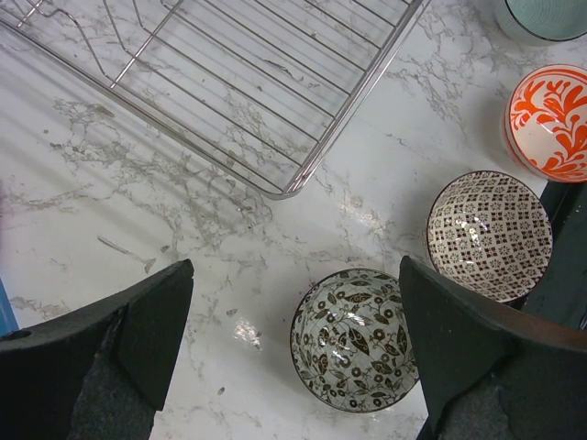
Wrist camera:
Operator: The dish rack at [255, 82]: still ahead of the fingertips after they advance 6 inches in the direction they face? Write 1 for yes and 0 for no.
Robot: 1
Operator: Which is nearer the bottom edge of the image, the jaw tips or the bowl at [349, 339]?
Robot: the bowl at [349, 339]
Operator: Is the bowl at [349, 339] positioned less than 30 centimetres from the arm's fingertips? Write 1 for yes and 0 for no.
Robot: 1
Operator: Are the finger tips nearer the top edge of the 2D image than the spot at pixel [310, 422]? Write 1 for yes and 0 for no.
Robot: 1
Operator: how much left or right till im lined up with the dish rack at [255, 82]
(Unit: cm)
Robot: 4.3 left
